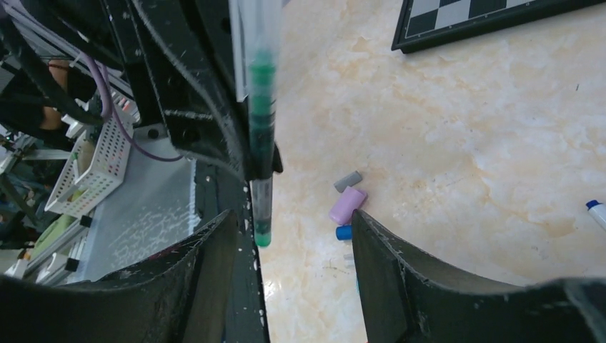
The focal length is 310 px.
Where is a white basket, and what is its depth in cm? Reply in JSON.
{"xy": [99, 180], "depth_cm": 74.5}
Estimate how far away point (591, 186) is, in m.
0.222
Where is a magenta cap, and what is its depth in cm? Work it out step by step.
Position in the image: (352, 198)
Opposite edges: (336, 221), (358, 190)
Size in pixels = sqrt((358 - 336)**2 + (221 - 190)**2) = 38 px
Physical size ~ 4.0 cm
Depth = focal length * physical size / size in pixels = 310 * 4.0 / 38 = 32.6 cm
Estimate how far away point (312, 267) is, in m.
0.333
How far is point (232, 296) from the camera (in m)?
0.379
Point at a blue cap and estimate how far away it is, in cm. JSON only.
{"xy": [344, 230], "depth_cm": 31.4}
